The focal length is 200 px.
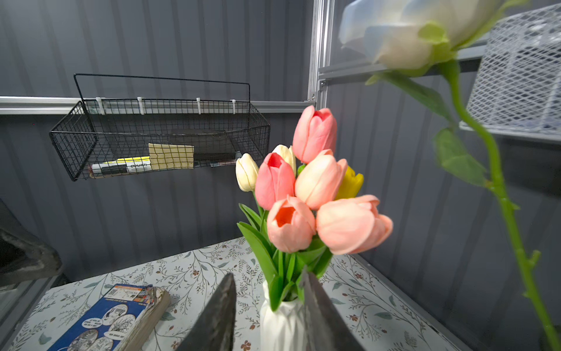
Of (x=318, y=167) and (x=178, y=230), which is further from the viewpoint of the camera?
(x=178, y=230)

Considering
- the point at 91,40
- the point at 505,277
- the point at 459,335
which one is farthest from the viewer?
the point at 91,40

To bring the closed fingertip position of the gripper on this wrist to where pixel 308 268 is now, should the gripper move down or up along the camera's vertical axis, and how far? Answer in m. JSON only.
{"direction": "down", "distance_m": 0.028}

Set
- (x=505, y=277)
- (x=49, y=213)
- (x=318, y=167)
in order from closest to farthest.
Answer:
1. (x=318, y=167)
2. (x=505, y=277)
3. (x=49, y=213)

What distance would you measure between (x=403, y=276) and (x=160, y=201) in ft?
2.07

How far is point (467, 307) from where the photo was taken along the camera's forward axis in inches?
13.88

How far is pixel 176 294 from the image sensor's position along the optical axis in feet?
1.41

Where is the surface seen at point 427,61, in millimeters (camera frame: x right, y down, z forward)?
(76, -50, 95)

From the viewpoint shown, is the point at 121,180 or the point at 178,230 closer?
the point at 121,180

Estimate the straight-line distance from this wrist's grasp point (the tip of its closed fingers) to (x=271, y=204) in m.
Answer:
0.07

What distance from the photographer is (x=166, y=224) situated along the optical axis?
0.56m

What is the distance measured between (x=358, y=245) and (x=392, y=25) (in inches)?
4.10

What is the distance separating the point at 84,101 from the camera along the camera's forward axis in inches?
15.77

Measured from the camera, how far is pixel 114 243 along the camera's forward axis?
52.1 centimetres

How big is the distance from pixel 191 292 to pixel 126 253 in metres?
0.25

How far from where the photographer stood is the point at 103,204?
487 millimetres

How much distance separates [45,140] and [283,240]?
1.890 ft

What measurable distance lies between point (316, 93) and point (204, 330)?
64.3 cm

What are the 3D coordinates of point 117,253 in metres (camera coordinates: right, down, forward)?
(-0.416, 0.206, 0.530)

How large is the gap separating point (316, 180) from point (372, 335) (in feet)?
1.24

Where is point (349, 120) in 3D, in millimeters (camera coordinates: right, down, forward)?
(214, -132, 541)

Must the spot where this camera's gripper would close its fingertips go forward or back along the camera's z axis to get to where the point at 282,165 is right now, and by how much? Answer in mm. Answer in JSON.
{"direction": "forward", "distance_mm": 62}

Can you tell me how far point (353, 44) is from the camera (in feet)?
0.38

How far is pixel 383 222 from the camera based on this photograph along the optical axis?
112 millimetres

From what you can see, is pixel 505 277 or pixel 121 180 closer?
pixel 505 277

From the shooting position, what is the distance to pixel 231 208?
2.060ft

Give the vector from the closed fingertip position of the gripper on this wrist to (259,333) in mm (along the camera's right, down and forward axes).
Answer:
(-24, 225, 265)
